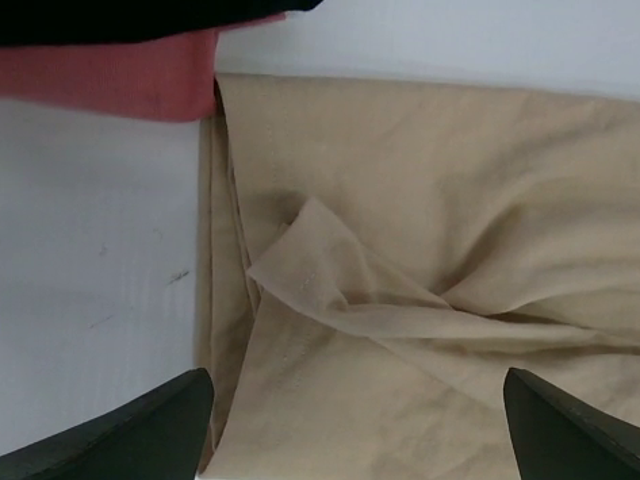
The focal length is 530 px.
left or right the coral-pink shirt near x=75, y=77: left
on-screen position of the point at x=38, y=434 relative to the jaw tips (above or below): below
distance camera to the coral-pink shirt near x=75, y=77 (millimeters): 167
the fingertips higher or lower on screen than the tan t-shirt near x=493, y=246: lower
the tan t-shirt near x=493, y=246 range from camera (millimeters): 231
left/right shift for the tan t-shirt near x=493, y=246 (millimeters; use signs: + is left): -60
